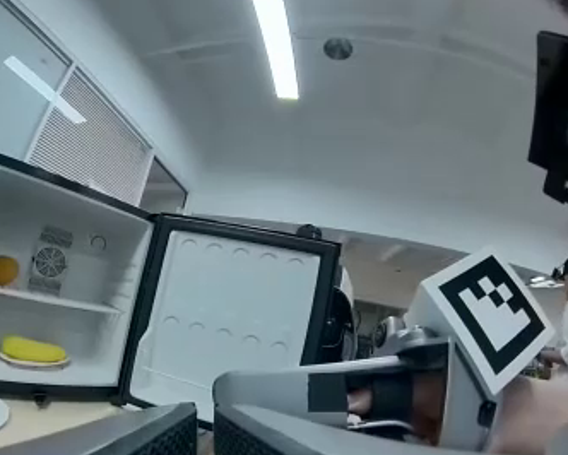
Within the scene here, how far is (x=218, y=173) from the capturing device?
3.178 m

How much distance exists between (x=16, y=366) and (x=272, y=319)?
56.2cm

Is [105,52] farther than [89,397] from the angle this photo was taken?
Yes

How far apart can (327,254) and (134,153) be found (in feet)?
7.105

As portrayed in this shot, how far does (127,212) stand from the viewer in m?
0.511

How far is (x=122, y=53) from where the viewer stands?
1758 millimetres

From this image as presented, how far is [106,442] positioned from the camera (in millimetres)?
48

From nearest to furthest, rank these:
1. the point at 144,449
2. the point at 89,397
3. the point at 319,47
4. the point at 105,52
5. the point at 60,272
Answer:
the point at 144,449 → the point at 89,397 → the point at 60,272 → the point at 105,52 → the point at 319,47

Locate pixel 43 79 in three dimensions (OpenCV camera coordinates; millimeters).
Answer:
(-1371, -1019, 1079)

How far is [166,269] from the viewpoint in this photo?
0.511m

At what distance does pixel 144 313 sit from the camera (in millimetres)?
471

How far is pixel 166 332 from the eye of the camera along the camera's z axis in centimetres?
46.9

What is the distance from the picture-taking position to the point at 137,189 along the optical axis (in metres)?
2.117

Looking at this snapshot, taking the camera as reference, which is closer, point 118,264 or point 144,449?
point 144,449

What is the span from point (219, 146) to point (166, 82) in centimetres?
106.7

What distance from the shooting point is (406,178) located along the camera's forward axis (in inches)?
113.90

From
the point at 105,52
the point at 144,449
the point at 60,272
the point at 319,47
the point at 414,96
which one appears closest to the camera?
the point at 144,449

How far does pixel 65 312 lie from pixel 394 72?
3.111 metres

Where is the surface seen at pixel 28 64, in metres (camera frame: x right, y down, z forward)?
(-1.376, -1.077, 0.950)

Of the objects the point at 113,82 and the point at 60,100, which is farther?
the point at 113,82

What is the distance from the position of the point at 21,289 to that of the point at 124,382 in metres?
0.363

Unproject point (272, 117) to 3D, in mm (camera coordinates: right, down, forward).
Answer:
(-93, -1369, 3215)

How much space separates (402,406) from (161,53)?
296.0 cm
